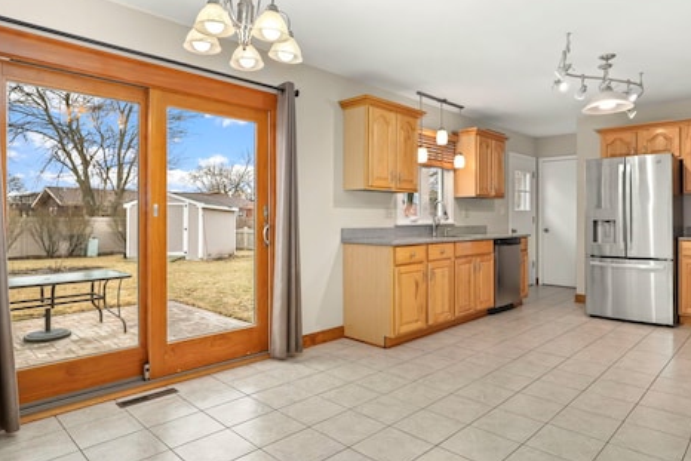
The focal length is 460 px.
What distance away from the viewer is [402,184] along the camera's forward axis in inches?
185

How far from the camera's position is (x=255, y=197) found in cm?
388

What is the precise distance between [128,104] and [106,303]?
135cm

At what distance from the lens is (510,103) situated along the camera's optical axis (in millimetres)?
5541

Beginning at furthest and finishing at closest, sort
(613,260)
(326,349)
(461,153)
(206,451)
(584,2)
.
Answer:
(461,153)
(613,260)
(326,349)
(584,2)
(206,451)

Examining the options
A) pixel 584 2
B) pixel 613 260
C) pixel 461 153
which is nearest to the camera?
pixel 584 2

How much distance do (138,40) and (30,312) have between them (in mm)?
1866

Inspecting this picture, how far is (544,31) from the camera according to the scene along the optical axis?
338cm

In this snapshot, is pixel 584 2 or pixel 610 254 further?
pixel 610 254

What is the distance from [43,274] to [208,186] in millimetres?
1222

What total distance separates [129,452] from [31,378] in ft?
3.09

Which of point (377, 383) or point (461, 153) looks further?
point (461, 153)

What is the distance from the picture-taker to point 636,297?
190 inches

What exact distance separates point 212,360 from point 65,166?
5.60ft

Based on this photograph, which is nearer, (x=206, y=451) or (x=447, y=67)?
(x=206, y=451)

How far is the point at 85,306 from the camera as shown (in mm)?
3096

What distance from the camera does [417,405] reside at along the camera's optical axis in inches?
112

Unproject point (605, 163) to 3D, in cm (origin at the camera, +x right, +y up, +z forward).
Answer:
(292, 75, 501)

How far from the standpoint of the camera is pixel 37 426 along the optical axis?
8.66 ft

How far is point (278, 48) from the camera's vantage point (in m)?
2.37

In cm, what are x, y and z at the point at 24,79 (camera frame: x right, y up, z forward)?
(-187, 89, 276)

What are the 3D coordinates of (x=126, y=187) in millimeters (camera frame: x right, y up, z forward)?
(-1485, 295, 3199)

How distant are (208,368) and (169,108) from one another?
1937 mm
